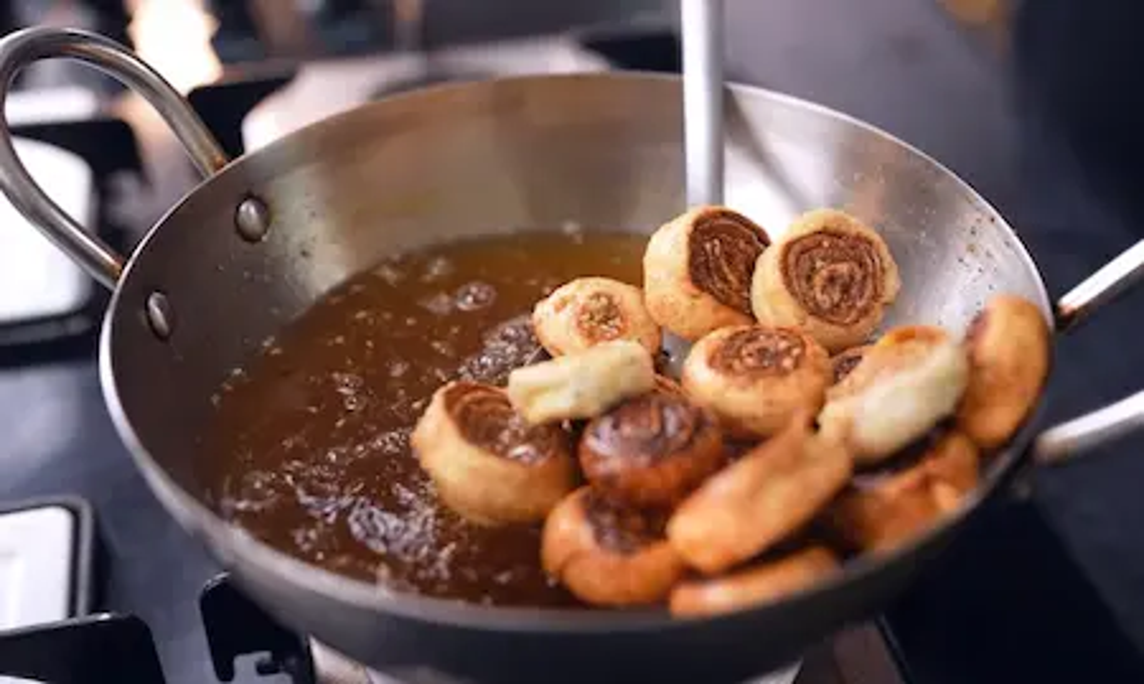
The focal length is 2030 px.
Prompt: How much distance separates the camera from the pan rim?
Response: 55.1 cm

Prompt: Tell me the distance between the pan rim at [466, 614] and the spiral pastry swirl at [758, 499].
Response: 9.0 cm

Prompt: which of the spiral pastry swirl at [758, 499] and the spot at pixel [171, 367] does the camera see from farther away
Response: the spot at pixel [171, 367]

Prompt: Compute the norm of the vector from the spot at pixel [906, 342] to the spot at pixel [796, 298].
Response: 6.8 cm

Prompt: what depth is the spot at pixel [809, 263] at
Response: 70.8 cm

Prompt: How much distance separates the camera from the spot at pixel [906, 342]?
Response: 63.7 cm

